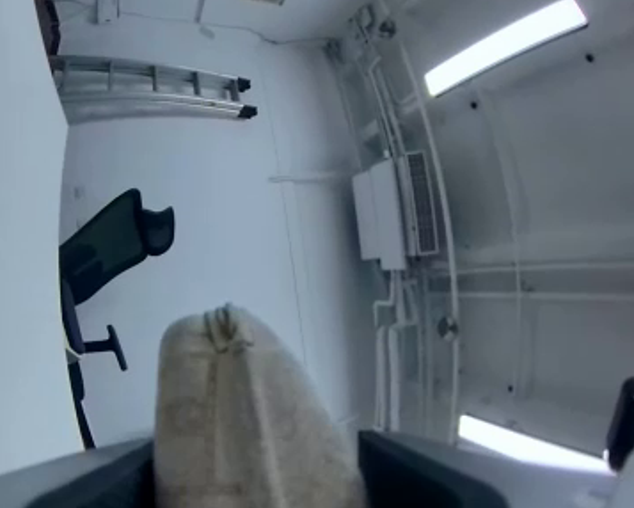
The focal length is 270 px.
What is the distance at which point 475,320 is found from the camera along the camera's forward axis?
2.35 metres

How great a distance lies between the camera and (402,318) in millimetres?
2262

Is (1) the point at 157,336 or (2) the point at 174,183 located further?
(2) the point at 174,183

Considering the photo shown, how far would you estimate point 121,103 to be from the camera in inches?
63.69

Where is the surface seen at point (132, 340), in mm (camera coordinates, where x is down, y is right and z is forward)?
(585, -1304, 1537)

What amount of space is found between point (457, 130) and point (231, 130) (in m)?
1.92

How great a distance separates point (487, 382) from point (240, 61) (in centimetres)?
378.9

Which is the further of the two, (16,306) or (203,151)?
(203,151)

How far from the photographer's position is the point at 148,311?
163.9cm

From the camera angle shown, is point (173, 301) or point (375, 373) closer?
point (173, 301)

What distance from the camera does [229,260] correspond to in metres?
2.04

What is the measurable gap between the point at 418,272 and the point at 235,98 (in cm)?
219.9

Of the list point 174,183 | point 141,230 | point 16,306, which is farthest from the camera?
point 174,183

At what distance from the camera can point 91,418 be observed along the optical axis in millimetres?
1246

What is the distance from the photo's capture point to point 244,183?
219.5 centimetres

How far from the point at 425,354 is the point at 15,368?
271.1cm

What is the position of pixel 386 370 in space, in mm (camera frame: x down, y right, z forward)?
(1005, 645, 2248)

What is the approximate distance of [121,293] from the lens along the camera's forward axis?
155.1 cm

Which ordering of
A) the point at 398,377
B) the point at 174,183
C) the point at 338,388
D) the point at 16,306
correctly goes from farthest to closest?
the point at 338,388
the point at 398,377
the point at 174,183
the point at 16,306

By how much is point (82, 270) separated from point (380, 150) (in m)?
2.85

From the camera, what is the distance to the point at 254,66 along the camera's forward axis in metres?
2.40

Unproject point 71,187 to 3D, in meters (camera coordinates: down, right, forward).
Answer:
(-0.571, -1.703, 1.441)

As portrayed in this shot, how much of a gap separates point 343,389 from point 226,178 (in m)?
2.26
